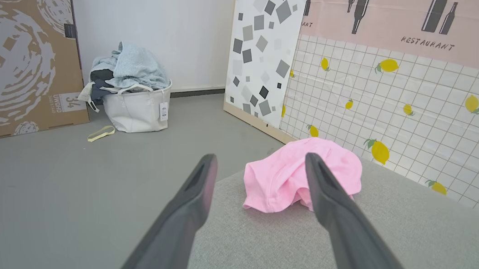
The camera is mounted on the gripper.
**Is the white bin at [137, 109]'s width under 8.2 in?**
No.

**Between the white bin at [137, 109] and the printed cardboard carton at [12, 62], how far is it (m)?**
Best guess: 0.615 m.

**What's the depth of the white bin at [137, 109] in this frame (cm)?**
Roughly 124.5 cm.

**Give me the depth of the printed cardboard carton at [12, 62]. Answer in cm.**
The printed cardboard carton at [12, 62] sits about 102.8 cm away.

